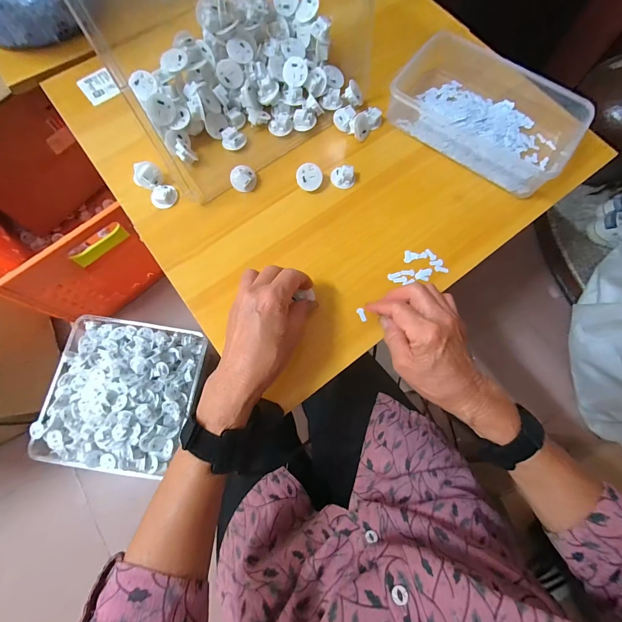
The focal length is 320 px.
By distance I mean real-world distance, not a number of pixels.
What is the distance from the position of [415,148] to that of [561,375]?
0.78 m

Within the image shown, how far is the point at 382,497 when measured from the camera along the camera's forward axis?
1.247 ft

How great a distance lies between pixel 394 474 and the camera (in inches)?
15.98

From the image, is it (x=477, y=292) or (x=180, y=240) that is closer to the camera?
(x=180, y=240)

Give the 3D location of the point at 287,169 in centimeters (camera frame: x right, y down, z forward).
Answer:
(-3.2, -19.1, 43.2)

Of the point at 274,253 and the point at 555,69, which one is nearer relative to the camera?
the point at 274,253

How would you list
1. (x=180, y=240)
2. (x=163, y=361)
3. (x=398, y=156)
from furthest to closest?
(x=163, y=361)
(x=398, y=156)
(x=180, y=240)

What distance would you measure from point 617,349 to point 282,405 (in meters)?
0.86

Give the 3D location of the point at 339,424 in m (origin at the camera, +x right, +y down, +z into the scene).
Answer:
(0.040, 0.163, 0.460)

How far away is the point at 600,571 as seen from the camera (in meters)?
0.28

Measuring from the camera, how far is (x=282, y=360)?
0.29m

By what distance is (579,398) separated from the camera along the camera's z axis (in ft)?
2.72

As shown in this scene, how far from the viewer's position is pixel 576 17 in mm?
803

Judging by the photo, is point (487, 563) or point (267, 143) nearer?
point (487, 563)

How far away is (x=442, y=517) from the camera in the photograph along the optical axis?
0.34 m

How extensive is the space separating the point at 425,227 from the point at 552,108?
0.969 ft

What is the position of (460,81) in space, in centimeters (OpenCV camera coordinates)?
(22.6, -34.8, 48.5)

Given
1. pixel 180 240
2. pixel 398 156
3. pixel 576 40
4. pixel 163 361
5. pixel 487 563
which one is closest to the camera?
pixel 487 563

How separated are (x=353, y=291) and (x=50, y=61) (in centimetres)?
60.9

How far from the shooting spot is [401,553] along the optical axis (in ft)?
0.92

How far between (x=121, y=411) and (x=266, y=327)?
0.52m

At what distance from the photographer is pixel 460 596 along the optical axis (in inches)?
9.62

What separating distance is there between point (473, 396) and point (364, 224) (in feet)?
0.78
